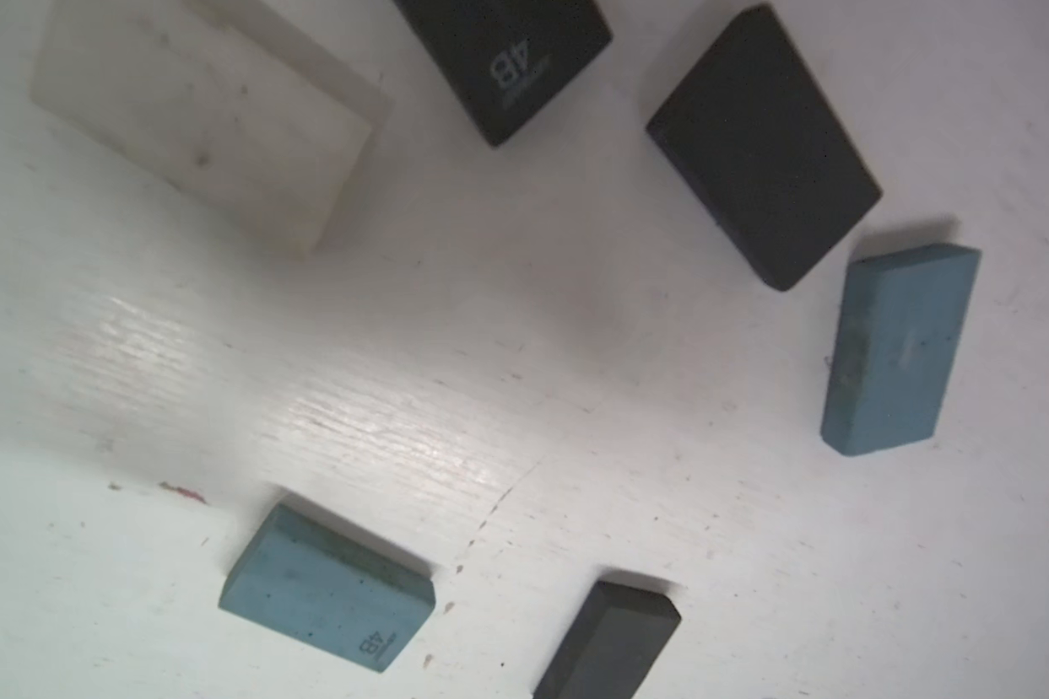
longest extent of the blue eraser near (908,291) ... 4.5 cm
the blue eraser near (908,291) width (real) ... 2.7 cm
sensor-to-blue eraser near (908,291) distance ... 12.3 cm
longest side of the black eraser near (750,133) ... 4.5 cm
